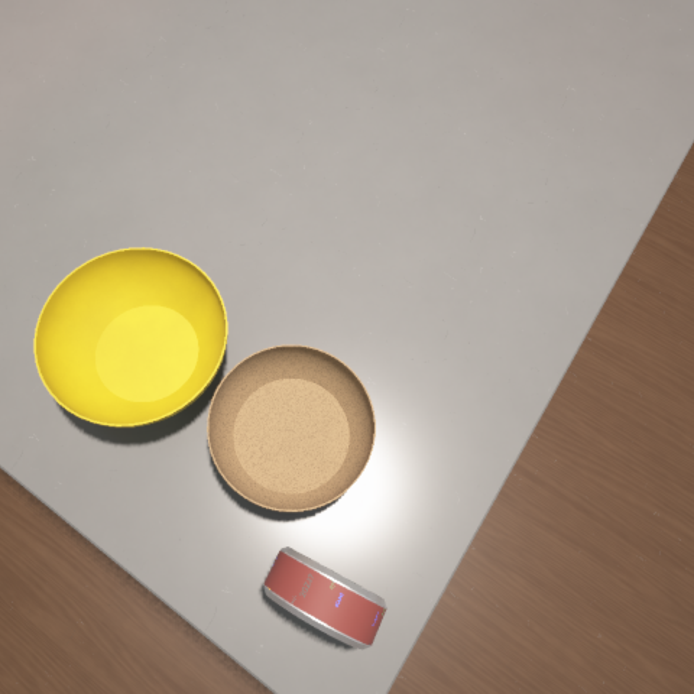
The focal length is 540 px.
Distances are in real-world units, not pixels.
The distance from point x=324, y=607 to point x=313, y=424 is 16 cm.
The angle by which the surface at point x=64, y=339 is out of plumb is 34 deg.
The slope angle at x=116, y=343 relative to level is 0 deg.
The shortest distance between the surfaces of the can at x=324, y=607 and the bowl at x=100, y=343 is 13 cm.
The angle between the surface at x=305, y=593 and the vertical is 69 deg.
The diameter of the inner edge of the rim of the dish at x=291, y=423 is 13 cm.
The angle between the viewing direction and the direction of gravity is 21 deg.
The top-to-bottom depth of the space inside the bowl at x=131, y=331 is 5 cm.
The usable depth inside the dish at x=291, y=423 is 4 cm.
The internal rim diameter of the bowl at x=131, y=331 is 15 cm.
